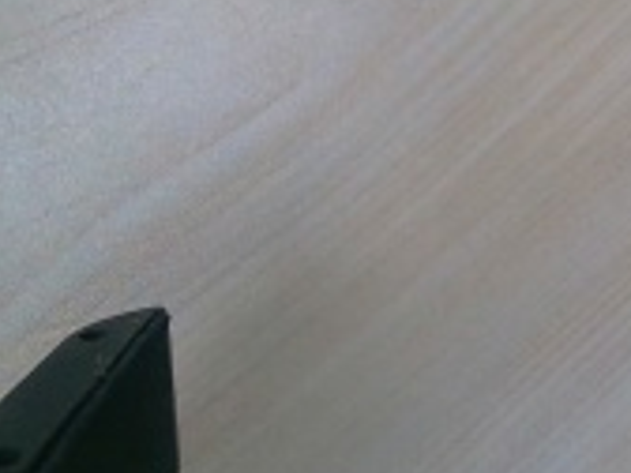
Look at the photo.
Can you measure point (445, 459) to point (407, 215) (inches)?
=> 1.8 inches
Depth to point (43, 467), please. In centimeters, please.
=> 6.8 centimeters
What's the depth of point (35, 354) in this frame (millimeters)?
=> 135 millimeters
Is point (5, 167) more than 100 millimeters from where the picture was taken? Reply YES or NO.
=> YES
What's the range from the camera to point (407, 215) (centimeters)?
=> 15.5 centimeters
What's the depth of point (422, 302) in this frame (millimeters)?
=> 153 millimeters
